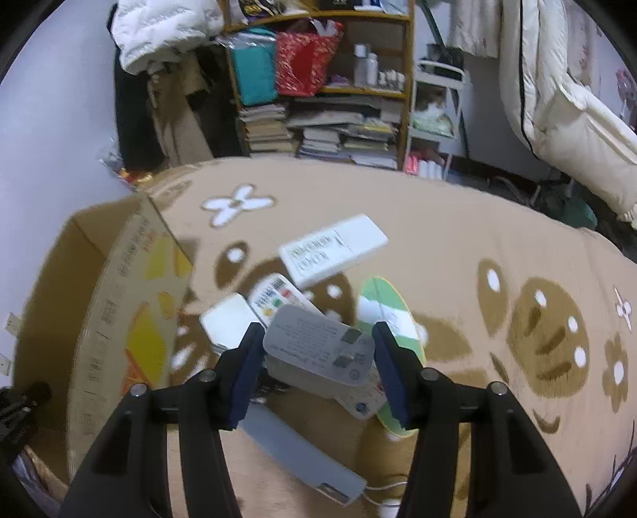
Operator: Work out which of the surface at (305,453) and the surface at (467,357) is closer to the camera.
Robot: The surface at (305,453), it seems.
Operator: Checking: how far is the surface at (519,188) from my camera right now in inches?
Robot: About 39.3 in from the camera.
Operator: Estimate the distance that separates the surface at (305,453) and the surface at (519,188). Report lengths in inches.
Robot: That's roughly 61.0 in.
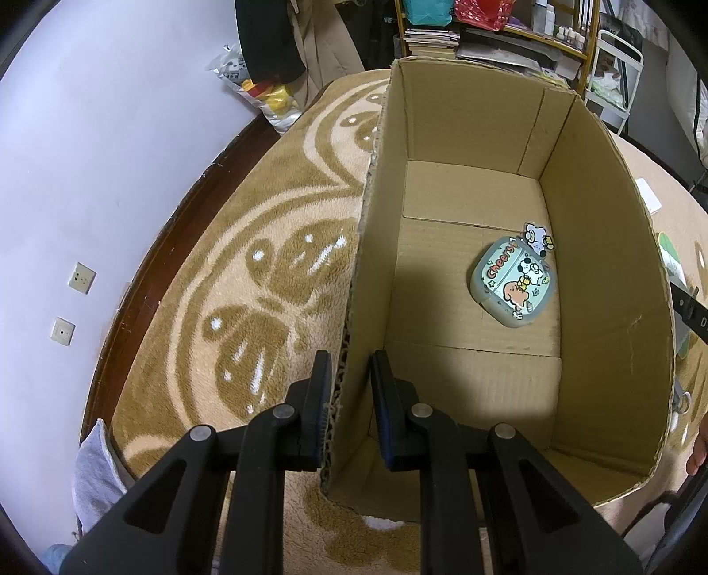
Operator: Work out which of the surface at (211,391) and the surface at (392,405) is closer to the camera.
Robot: The surface at (392,405), it seems.
Operator: Checking: how far is the surface at (248,102) from my camera right now in inches?
Robot: About 35.2 in from the camera.
Operator: Estimate the distance that separates the surface at (392,405) and the surface at (538,350). Report lengths in inches.
Robot: That's roughly 5.6 in.
